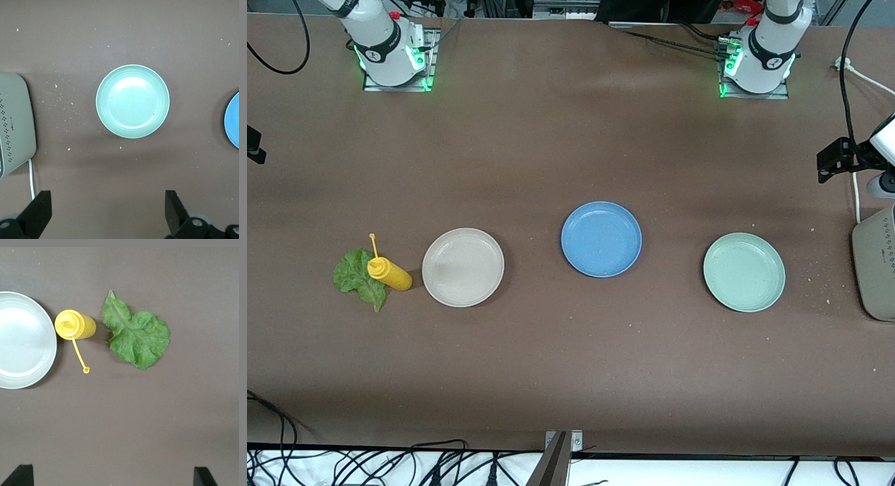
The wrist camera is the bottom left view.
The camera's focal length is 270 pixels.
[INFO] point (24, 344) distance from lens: 58.9 cm.
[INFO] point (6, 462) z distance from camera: 63.6 cm.
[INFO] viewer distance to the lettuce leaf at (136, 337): 56.2 cm.
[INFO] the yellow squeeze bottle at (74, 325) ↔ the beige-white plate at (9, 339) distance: 22.5 cm.
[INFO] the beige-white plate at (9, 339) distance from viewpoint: 59.0 cm.
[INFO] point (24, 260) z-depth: 57.3 cm.
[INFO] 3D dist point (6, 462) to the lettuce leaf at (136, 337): 41.2 cm.
